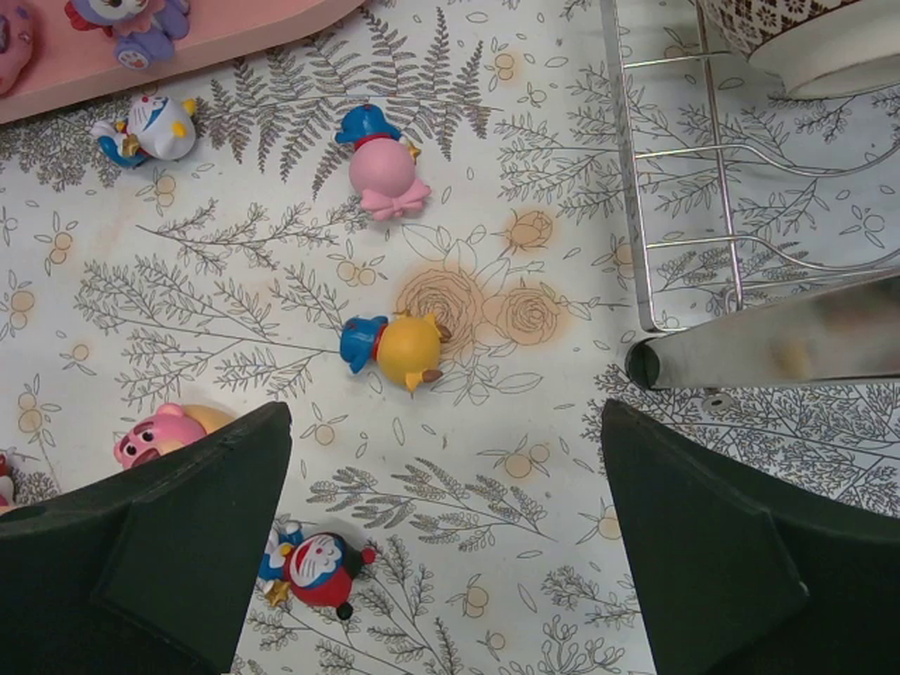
Measure how far the glossy pink plastic bear figurine @ (383, 165) is from the gripper's fingertips. [millimetres] 134 millimetres
How far must the end effector move forward until its tips are level with the purple bunny toy @ (145, 27) (millimetres)? 169 millimetres
Is the gripper going to be short of the floral-print table cover @ (198, 280) even after moving 200 millimetres in the direction it points? (yes/no) no
What distance is the blue hat @ (363, 120) from the robot's fingertips (millimetres)? 157 millimetres
How far left or right of the fingertips is the floral-print table cover @ (198, 280) (millimetres)? left: 122 millimetres
